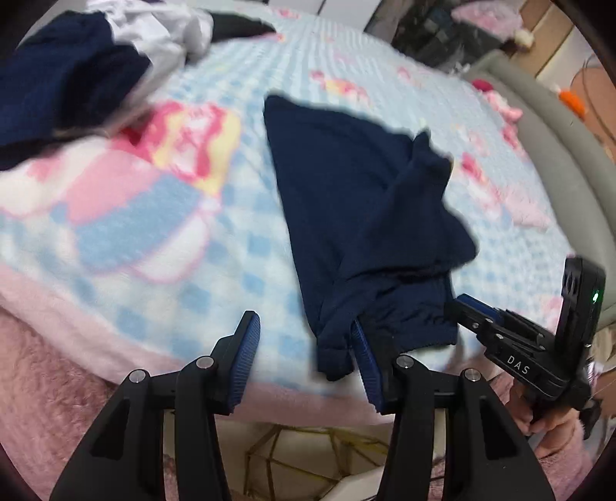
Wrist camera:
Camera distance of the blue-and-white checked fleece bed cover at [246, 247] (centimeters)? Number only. 14.1
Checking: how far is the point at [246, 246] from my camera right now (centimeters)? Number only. 14.2
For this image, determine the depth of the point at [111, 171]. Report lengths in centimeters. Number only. 9.9
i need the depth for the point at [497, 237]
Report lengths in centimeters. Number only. 27.1
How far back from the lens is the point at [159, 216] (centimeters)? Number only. 10.8
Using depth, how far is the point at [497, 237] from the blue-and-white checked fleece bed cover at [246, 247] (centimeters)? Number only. 35.7
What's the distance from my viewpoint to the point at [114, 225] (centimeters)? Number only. 8.9
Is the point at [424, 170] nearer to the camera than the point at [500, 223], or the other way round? point at [424, 170]
